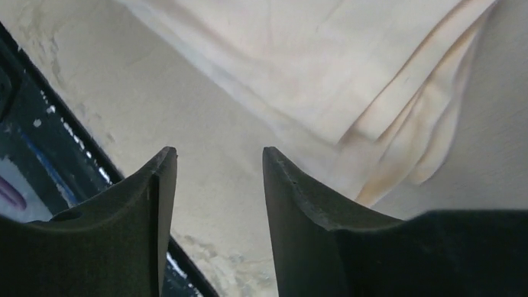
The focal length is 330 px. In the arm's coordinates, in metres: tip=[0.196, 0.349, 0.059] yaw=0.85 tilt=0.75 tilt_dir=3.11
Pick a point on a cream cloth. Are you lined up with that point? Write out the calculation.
Cream cloth: at (325, 21)
Spot straight below the gripper: (265, 120)
Error right in the image ≈ 0.030 m
Error up in the image ≈ 0.055 m
Image right, in the arm's axes = (cos(yaw), sin(yaw)) = (cos(0.85), sin(0.85)) = (0.660, 0.751)
Image up, in the arm's axes = (-sin(yaw), cos(yaw)) = (-0.751, 0.660)
Move = error right × image right + error up × image up = 0.030 × (0.660, 0.751) + 0.055 × (-0.751, 0.660) = (-0.022, 0.059) m
Target = tip + move = (0.196, 0.349) + (-0.022, 0.059) = (0.174, 0.408) m
Length of the move = √((-0.022)² + 0.059²) = 0.063 m
Lined up (within 0.02 m)? 0.063 ≥ 0.02, so no
